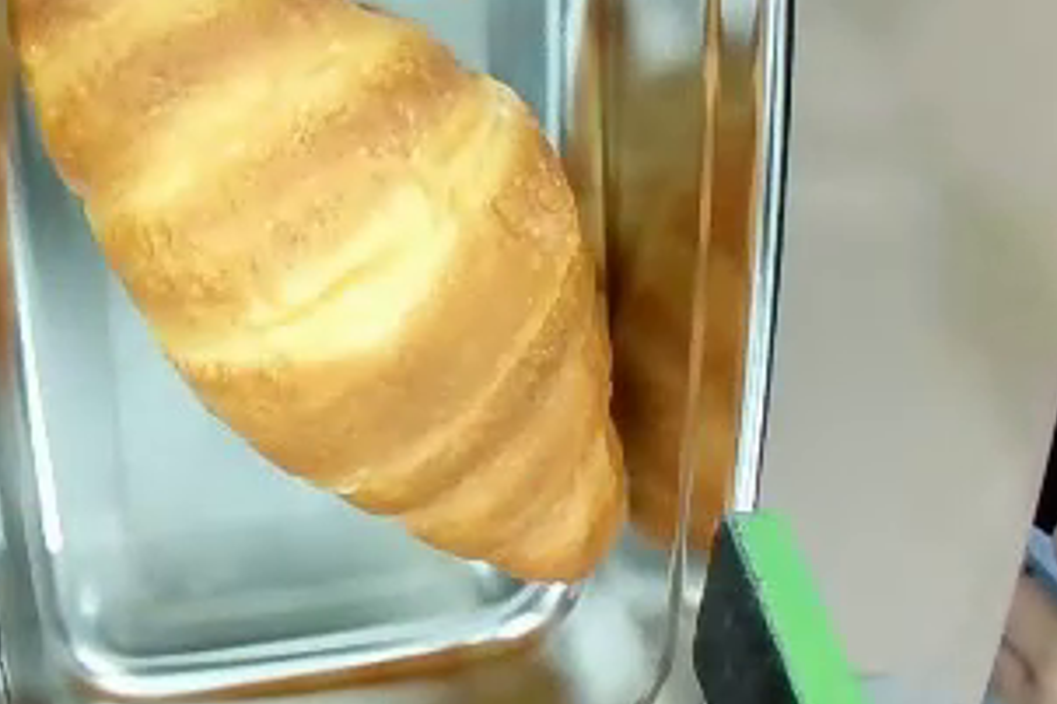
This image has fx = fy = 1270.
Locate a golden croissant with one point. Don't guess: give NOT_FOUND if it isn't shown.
327,243

